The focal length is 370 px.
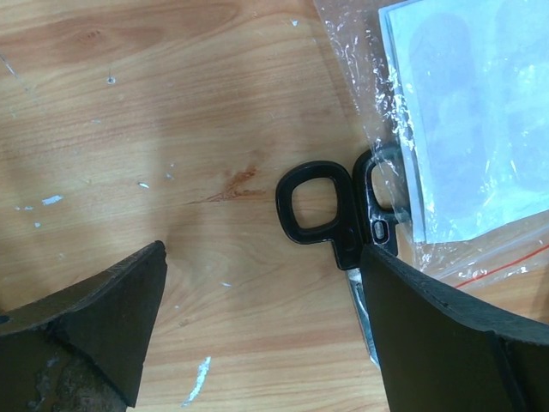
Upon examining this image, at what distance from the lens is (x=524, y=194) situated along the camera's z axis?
0.478 feet

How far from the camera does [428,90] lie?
0.13 metres

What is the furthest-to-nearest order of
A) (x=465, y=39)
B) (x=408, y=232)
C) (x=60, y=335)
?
(x=408, y=232) > (x=465, y=39) > (x=60, y=335)

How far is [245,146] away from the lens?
14.2 cm

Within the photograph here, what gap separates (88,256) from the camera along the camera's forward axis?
154mm

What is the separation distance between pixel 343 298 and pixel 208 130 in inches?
3.63

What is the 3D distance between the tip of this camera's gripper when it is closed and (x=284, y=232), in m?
0.01

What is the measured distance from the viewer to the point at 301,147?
5.62 inches

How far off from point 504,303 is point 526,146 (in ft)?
0.24

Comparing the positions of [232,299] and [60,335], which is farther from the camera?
[232,299]

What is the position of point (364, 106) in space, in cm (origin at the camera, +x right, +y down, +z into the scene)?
(3.3, -3.6, 13.6)

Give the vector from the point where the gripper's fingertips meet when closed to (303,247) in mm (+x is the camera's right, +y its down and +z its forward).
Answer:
(17, -1, 7)

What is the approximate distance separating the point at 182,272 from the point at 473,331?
11.6 cm

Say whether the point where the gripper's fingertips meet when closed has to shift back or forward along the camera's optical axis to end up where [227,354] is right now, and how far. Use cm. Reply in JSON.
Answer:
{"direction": "forward", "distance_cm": 2.3}

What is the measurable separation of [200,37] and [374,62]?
0.06 metres

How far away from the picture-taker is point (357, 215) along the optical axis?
149 mm

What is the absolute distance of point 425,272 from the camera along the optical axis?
0.16m

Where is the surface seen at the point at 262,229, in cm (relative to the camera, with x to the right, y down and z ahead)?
(-0.5, 1.0, 15.3)

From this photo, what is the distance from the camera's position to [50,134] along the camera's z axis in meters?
0.14

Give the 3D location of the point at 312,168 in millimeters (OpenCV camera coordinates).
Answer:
(15, -14, 144)

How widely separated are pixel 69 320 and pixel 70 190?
85 mm

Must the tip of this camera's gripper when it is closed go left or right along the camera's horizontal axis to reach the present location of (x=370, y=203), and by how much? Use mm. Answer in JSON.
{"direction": "right", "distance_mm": 43}

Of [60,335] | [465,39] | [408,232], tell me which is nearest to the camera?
[60,335]

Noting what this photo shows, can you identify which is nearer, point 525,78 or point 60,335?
point 60,335

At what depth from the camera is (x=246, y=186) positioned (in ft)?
0.48

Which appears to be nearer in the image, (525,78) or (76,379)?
(76,379)
